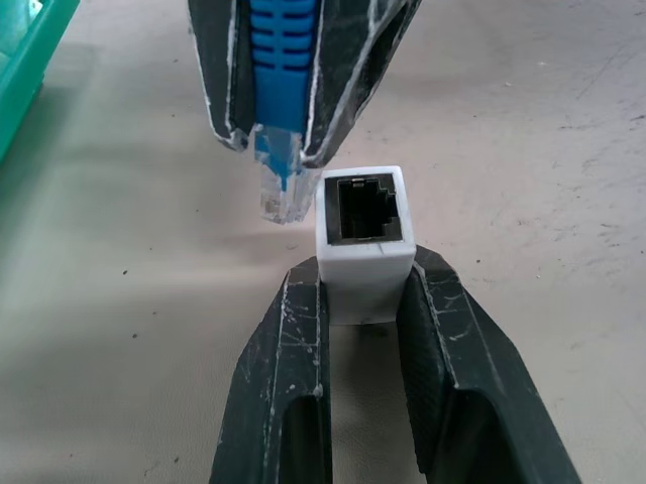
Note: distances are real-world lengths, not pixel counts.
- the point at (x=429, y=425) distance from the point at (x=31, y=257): 114 millimetres
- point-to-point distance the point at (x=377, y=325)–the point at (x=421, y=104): 77 millimetres
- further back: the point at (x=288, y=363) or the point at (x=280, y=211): the point at (x=280, y=211)
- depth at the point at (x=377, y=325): 97 millimetres
